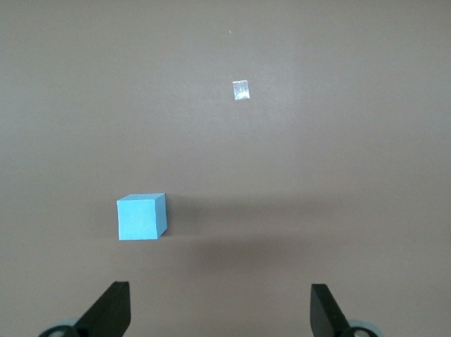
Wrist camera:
Would lining up on the blue block mean heading right?
1: No 2: Yes
1
How far forward, along the gripper's axis, is the blue block from the tips of the jaws?
1: 15.1 cm 2: 28.3 cm
2
